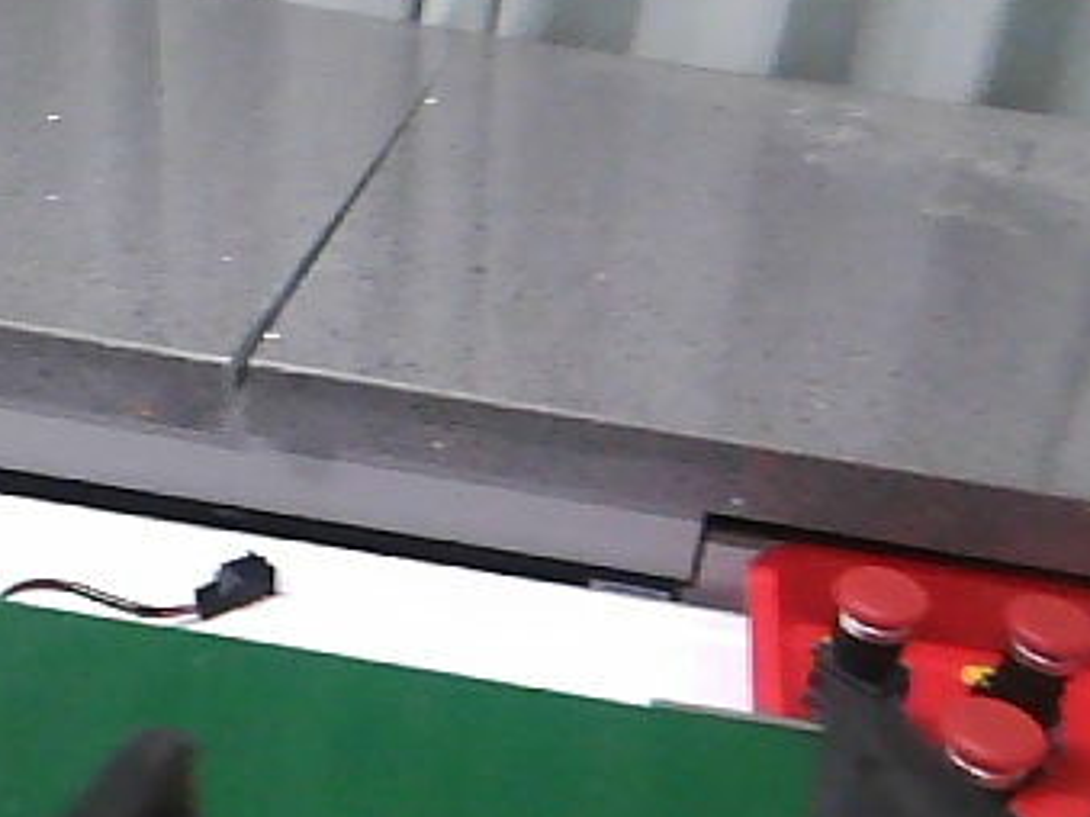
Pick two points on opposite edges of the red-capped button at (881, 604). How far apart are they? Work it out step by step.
Physical size ≈ 3.7 cm
Opposite edges: (834, 604), (927, 604)
Size in the image = 927 - 834 = 93 px
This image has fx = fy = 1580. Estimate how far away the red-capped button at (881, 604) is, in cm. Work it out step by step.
Distance = focal length × physical size / size in the image = 1580 × 3.7 / 93 = 62.9 cm
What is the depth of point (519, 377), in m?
0.73
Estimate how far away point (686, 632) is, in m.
0.73
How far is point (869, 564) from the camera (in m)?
0.73
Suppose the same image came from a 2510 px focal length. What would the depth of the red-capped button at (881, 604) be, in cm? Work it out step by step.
Distance = focal length × physical size / size in the image = 2510 × 3.7 / 93 = 99.9 cm
